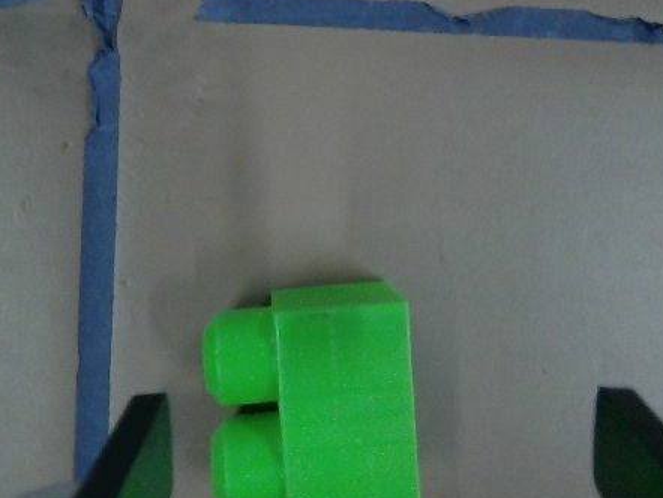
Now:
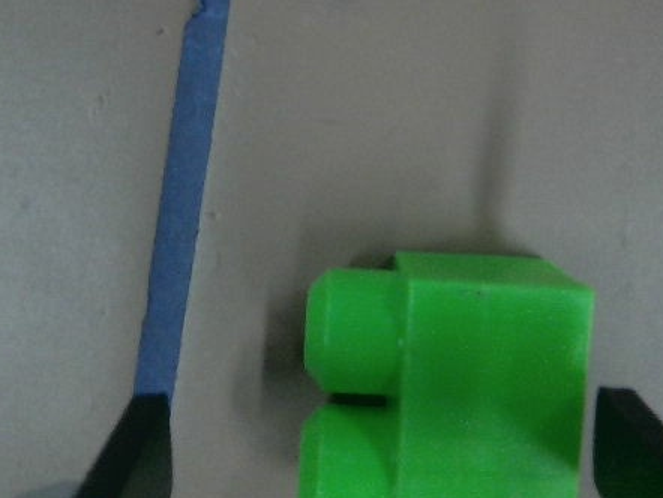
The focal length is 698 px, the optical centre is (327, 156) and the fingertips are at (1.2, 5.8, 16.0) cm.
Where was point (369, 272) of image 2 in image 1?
[247, 310]
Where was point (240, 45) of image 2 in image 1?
[131, 149]
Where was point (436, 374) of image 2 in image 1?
[302, 379]
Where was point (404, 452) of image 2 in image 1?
[285, 442]
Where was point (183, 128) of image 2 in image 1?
[92, 218]
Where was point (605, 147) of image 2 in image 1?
[418, 192]
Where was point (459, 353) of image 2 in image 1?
[317, 361]
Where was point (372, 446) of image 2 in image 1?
[265, 442]
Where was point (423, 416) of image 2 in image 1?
[297, 412]
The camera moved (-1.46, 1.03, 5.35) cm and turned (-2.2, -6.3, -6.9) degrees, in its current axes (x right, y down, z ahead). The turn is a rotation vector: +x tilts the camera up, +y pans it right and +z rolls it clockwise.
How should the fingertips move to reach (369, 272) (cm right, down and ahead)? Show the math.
Same point in image 1: (247, 310)
Lens distortion: small
Corrected for the turn = (247, 310) rotated by (2.2, 6.3, 6.9) degrees = (308, 275)
Parallax in x = 308 - 369 = -61 px
Pixels from centre = 308 - 327 = -19 px
Depth = (focal length * move right - pixels from centre * move ahead) / parallax = (698 * (-1.46) - (-19) * 5.35) / (-61) = (-1019.08 - (-101.65)) / (-61) = -917.43 / (-61) = 15.0 cm
Right of the camera = (x - centre x) * depth / focal length = (369 - 327) * 15.0 / 698 = 0.9 cm
Down from the camera = (y - centre y) * depth / focal length = (272 - 156) * 15.0 / 698 = 2.5 cm
Offset = (right, down, depth) - fingertips = (0.9, 2.5, 15.0) - (1.2, 5.8, 16.0) = (-0.3, -3.3, -1.0) cm
If I closed now, would that point be between the fingertips? no
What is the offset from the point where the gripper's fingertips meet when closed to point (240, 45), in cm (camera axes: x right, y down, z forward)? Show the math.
Same point in image 1: (131, 149)
Lens distortion: small
Corrected for the turn = (131, 149) rotated by (2.2, 6.3, 6.9) degrees = (215, 104)
Parallax in y = 104 - 45 = 59 px
Pixels from centre = 104 - 156 = -52 px
Depth = (focal length * move down - pixels from centre * move ahead) / parallax = (698 * 1.03 - (-52) * 5.35) / 59 = (718.94 - (-278.2)) / 59 = 997.14 / 59 = 16.9 cm
Right of the camera = (x - centre x) * depth / focal length = (240 - 327) * 16.9 / 698 = -2.1 cm
Down from the camera = (y - centre y) * depth / focal length = (45 - 156) * 16.9 / 698 = -2.7 cm
Offset = (right, down, depth) - fingertips = (-2.1, -2.7, 16.9) - (1.2, 5.8, 16.0) = (-3.3, -8.5, 0.9) cm
If I closed now, would that point be between the fingertips? no
